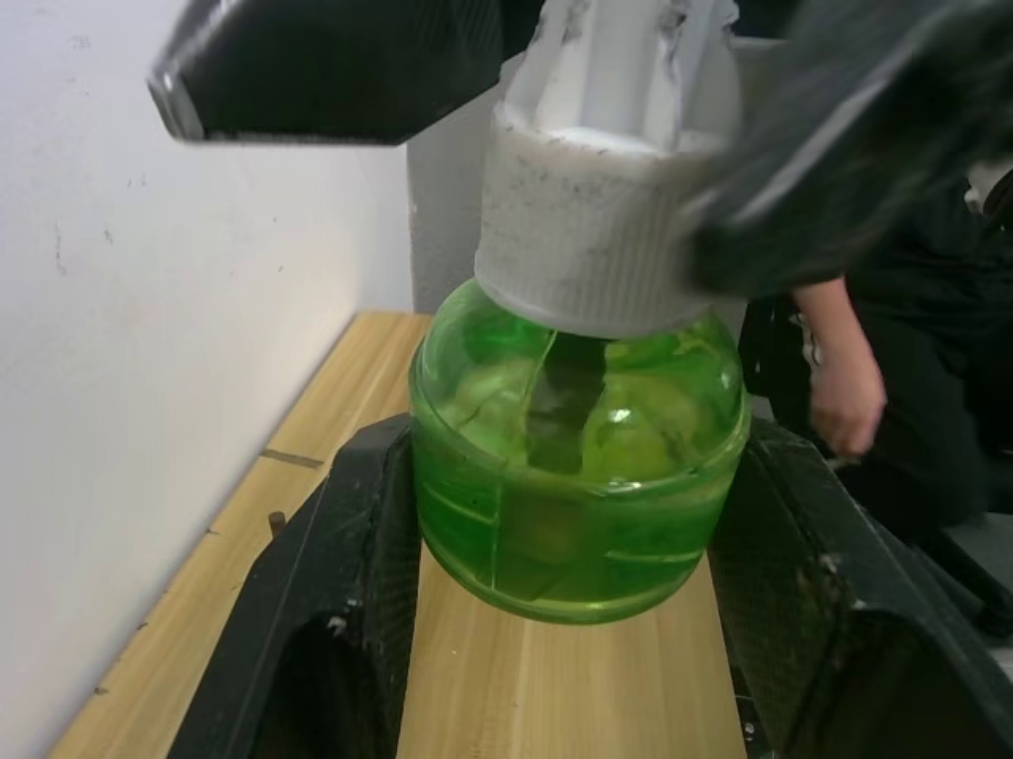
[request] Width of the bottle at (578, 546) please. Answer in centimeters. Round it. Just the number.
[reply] 4
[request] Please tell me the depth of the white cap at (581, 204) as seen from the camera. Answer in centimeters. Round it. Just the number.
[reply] 5
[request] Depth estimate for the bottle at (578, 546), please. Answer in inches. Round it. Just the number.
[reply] 3
